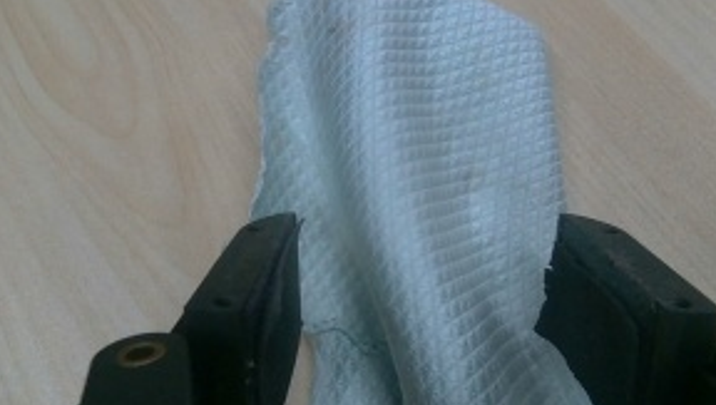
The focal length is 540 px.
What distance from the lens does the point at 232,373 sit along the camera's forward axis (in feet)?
0.22

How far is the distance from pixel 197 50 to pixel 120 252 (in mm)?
59

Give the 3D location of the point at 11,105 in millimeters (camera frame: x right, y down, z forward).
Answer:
(-95, -26, 151)

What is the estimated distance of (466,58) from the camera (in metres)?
0.13

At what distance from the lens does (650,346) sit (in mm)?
64

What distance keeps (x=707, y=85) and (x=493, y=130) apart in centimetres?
6.1

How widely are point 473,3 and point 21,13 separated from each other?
0.429 ft

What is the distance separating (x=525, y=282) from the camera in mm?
96

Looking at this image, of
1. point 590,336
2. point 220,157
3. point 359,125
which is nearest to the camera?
point 590,336

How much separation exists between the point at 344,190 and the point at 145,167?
0.212 feet

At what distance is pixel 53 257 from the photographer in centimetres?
13.4

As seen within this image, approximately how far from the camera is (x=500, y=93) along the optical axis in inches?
5.12

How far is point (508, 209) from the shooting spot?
101 millimetres

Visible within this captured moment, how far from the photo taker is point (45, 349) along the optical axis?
12.6cm

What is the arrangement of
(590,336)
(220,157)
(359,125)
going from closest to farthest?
(590,336) → (359,125) → (220,157)

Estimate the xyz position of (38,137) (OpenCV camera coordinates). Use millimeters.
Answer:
(-85, -17, 146)

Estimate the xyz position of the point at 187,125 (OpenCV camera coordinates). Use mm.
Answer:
(-45, -20, 144)

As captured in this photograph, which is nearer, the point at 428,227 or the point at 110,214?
the point at 428,227

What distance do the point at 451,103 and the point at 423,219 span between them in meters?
0.04

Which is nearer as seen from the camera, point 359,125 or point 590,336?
point 590,336

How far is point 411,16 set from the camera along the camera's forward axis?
0.13 m

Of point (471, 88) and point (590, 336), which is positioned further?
point (471, 88)

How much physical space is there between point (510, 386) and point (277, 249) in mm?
43
